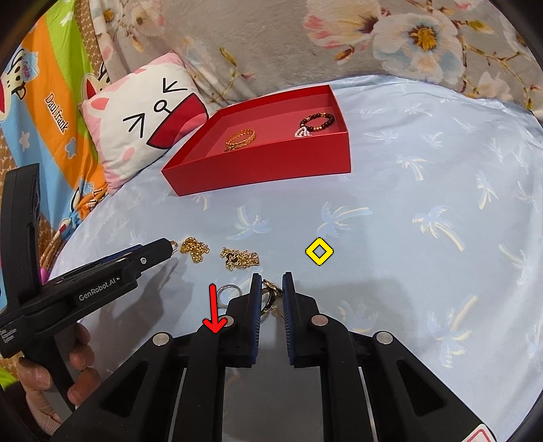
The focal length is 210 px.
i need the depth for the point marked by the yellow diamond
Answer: About 0.16 m.
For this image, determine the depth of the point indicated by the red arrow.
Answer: Looks like 0.07 m.
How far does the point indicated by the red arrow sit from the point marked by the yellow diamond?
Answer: Somewhere around 0.11 m.
